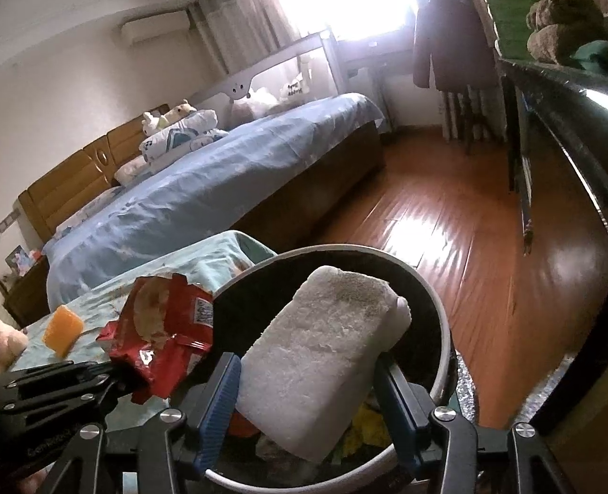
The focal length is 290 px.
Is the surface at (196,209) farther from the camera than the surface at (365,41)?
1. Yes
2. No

2

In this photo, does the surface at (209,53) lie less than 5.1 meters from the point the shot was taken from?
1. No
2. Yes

2

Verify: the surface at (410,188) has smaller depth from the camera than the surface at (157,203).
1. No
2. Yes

1

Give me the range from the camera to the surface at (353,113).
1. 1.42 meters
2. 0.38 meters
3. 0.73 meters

1

